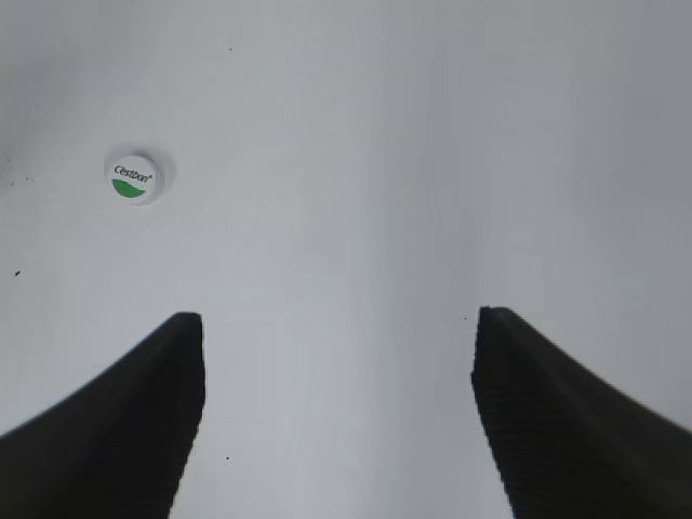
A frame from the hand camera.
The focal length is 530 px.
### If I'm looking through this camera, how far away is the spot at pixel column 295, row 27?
34.1 cm.

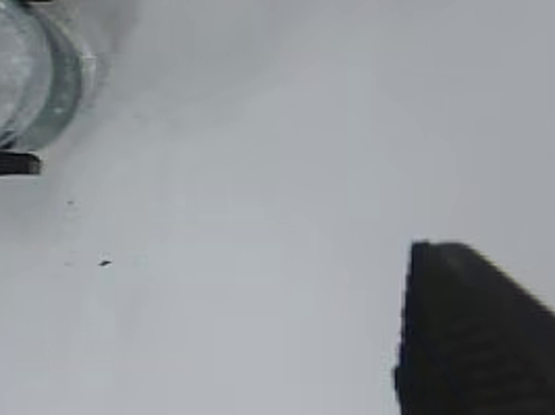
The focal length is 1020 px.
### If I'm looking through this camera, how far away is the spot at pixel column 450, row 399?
11.0 cm.

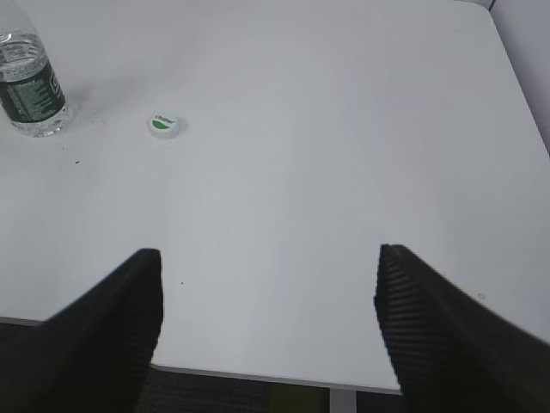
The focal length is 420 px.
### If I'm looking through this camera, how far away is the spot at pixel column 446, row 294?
9.1 cm.

